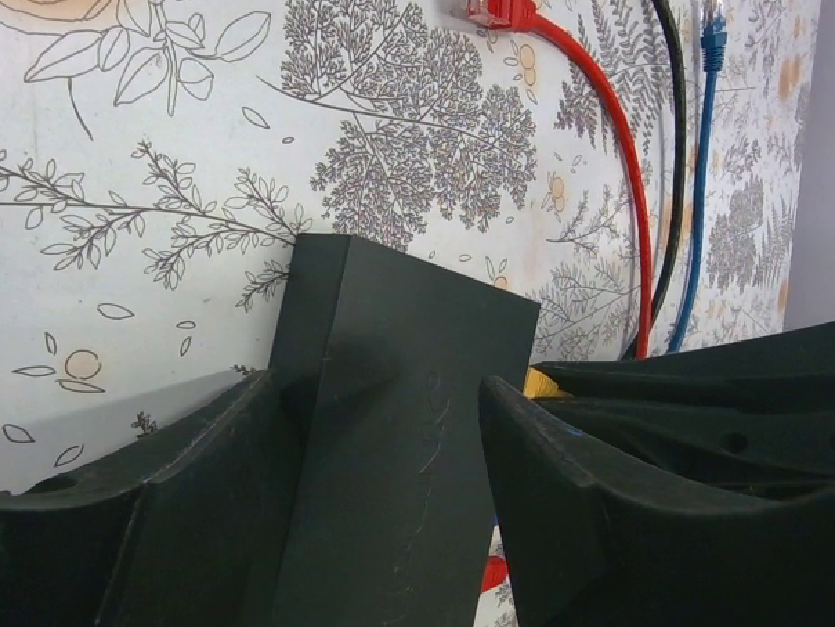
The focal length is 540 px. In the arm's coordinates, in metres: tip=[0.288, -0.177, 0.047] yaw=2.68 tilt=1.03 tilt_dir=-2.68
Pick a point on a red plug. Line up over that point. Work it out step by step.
Red plug: pixel (498, 7)
Spot straight below the gripper: (364, 383)
Gap right in the picture ≈ 0.069 m
Gap up in the picture ≈ 0.122 m
Picture right, in the arm's axes = (cos(yaw), sin(yaw)) = (cos(2.68), sin(2.68)) = (-0.895, 0.445)
Picture up, in the arm's axes = (-sin(yaw), cos(yaw)) = (-0.445, -0.895)
Move = gap right · picture right + gap up · picture up = 0.069 · (-0.895, 0.445) + 0.122 · (-0.445, -0.895) = (-0.116, -0.078) m
New position = tip + move = (0.288, -0.177) + (-0.116, -0.078) = (0.172, -0.255) m
Length of the move = √((-0.116)² + (-0.078)²) = 0.140 m
Lined up before moving (within 0.02 m)? 0.140 ≥ 0.02, so no
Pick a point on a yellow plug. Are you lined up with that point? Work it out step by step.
Yellow plug: pixel (541, 385)
Spot straight below the gripper: (364, 383)
Gap right in the picture ≈ 0.115 m
Gap up in the picture ≈ -0.022 m
Picture right, in the arm's axes = (cos(yaw), sin(yaw)) = (cos(2.68), sin(2.68)) = (-0.895, 0.445)
Picture up, in the arm's axes = (-sin(yaw), cos(yaw)) = (-0.445, -0.895)
Move = gap right · picture right + gap up · picture up = 0.115 · (-0.895, 0.445) + (-0.022) · (-0.445, -0.895) = (-0.093, 0.071) m
New position = tip + move = (0.288, -0.177) + (-0.093, 0.071) = (0.195, -0.106) m
Length of the move = √((-0.093)² + 0.071²) = 0.117 m
Lined up (within 0.02 m)? 0.117 ≥ 0.02, so no
